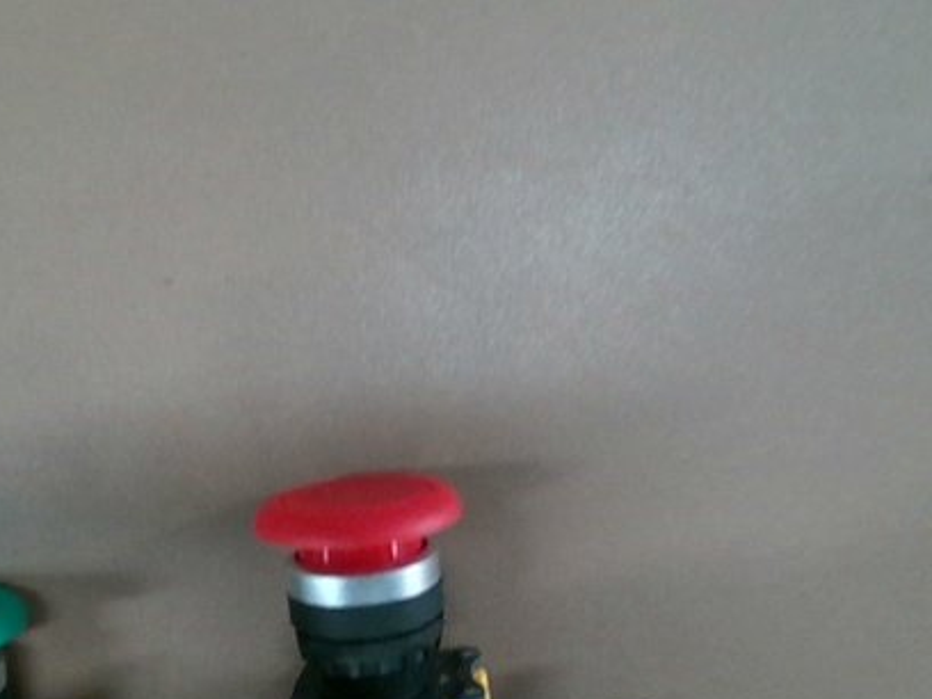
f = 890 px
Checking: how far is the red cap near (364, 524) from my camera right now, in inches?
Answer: 6.4in
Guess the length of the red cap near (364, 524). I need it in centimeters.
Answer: 3.7cm
